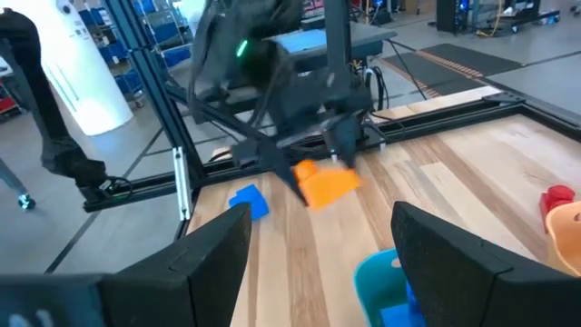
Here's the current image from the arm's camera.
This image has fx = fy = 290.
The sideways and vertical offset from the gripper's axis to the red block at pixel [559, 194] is 34 cm right and 12 cm down.
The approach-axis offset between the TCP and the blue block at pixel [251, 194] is 40 cm.
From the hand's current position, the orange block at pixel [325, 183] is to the right.
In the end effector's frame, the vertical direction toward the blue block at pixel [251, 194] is down.
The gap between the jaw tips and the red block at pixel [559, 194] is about 44 cm.
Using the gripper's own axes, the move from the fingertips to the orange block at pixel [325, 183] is 3 cm right, 9 cm down and 23 cm forward.
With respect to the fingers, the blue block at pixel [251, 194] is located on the left.
